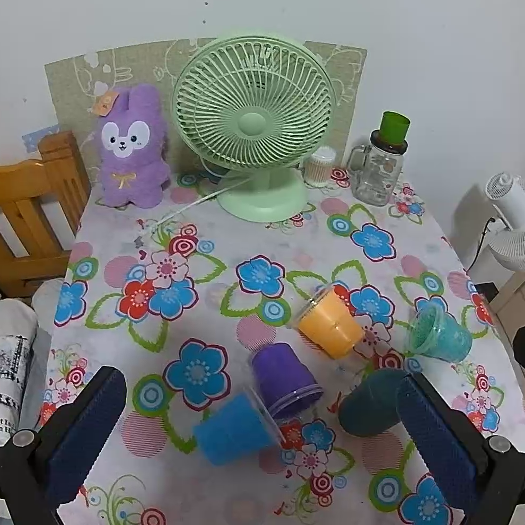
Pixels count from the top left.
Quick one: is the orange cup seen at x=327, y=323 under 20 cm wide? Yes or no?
Yes.
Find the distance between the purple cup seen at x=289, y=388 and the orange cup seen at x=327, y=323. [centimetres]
distance from the purple cup seen at x=289, y=388 to the orange cup seen at x=327, y=323 is roughly 10.1 cm
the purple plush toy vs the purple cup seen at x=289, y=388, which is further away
Comparing how far the purple plush toy and the purple cup seen at x=289, y=388 are from the camera, the farther is the purple plush toy.
